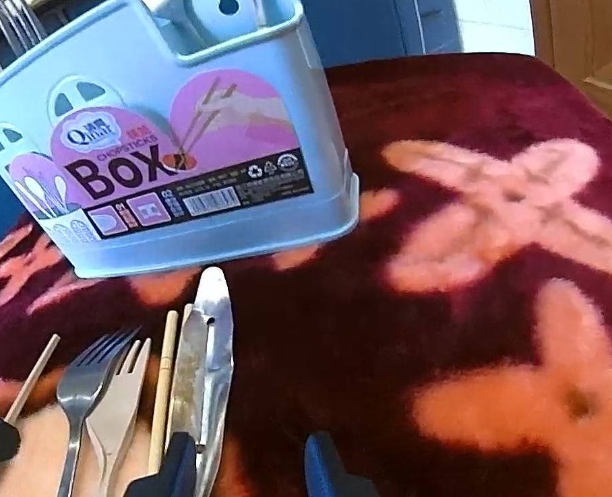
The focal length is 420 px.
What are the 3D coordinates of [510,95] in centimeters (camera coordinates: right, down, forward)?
(16.1, -12.7, 28.2)

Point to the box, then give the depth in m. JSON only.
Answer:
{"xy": [177, 175], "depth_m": 0.183}

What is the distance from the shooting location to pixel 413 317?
5.81 inches

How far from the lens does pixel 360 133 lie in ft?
0.911

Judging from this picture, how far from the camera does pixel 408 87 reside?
325mm

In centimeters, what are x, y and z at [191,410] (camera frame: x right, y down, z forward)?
(-4.0, 5.6, 13.1)

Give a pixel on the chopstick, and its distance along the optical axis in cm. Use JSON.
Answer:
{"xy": [36, 369], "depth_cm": 17.5}

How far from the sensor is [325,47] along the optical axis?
928 millimetres

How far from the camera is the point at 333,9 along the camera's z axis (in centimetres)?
90.2

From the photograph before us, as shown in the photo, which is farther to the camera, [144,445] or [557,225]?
[557,225]

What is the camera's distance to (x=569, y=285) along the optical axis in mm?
139

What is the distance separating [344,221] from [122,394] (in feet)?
0.424

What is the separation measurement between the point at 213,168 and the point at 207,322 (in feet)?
0.227

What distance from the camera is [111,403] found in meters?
0.139

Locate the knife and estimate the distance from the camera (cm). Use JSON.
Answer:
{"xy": [212, 343], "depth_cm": 15.3}

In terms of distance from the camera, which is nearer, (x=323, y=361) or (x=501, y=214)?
(x=323, y=361)

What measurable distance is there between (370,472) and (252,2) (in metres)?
0.202

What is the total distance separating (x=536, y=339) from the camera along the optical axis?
0.125m

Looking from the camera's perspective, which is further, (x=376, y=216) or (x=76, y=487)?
(x=376, y=216)

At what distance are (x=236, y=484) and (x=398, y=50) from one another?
1.244 meters
